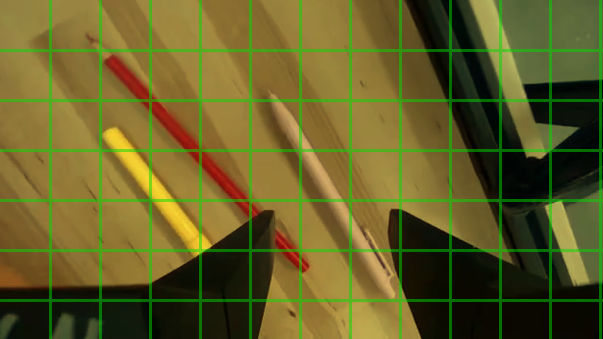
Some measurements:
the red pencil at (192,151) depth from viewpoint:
17.0 centimeters.
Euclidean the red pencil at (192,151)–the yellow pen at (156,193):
3.1 centimeters.
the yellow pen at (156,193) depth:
17.0 centimeters.
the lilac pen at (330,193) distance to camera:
18.1 centimeters.
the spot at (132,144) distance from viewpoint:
17.0 centimeters.
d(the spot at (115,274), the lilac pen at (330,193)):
14.1 centimeters.
